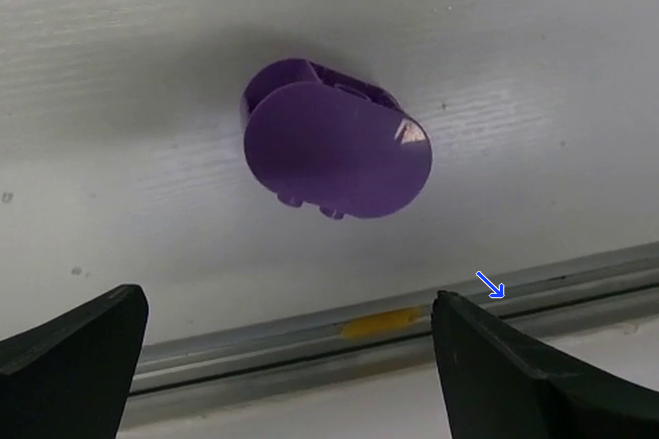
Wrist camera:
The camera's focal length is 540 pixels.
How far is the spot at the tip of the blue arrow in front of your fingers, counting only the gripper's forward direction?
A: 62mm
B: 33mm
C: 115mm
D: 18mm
A: 62mm
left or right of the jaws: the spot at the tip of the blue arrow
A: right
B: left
A: right
